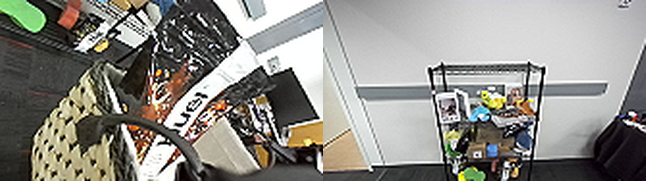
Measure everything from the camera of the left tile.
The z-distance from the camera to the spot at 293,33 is 77.0 in.
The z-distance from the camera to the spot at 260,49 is 85.5 in.
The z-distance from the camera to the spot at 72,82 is 47.1 in.
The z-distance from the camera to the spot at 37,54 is 42.1 in.
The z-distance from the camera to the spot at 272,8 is 61.8 in.
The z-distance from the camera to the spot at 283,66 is 108.7 in.
